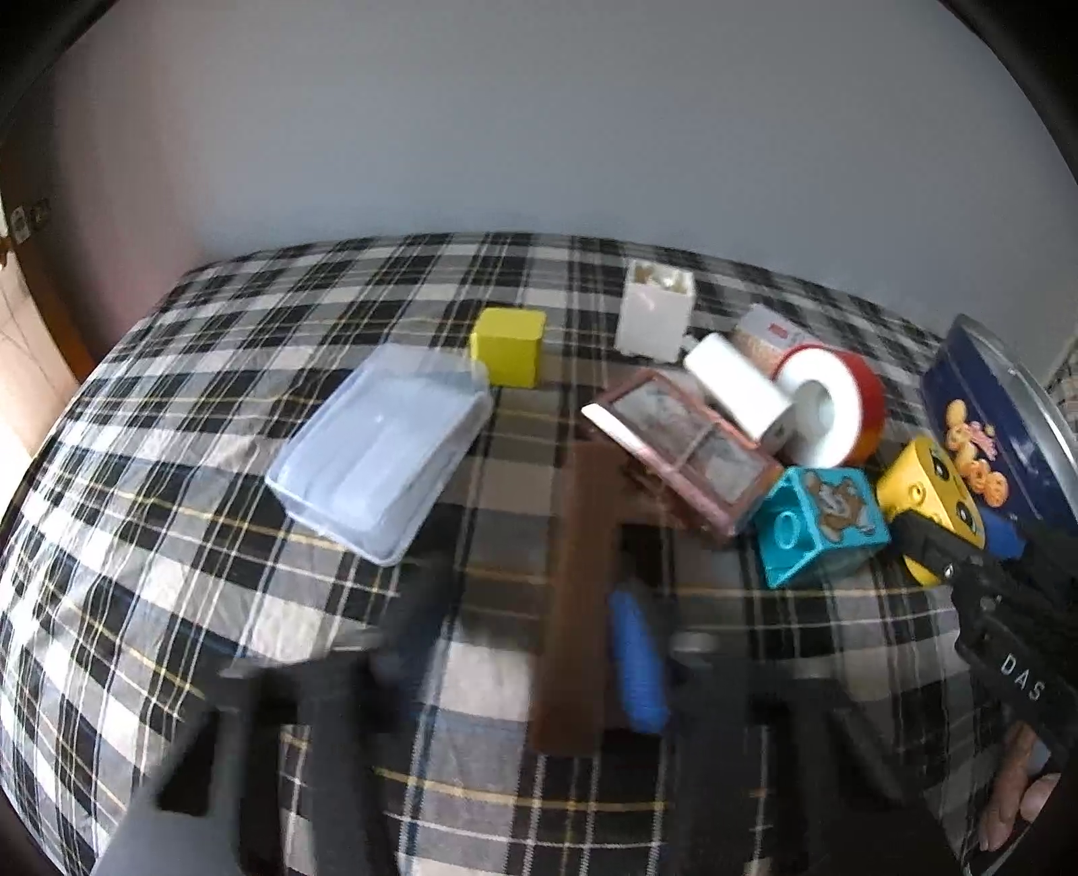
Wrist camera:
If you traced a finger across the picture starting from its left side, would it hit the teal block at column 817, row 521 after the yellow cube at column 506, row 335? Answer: Yes
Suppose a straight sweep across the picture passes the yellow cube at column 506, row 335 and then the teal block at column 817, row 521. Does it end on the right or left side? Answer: Right
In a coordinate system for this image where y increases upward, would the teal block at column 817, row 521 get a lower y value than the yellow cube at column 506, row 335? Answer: Yes
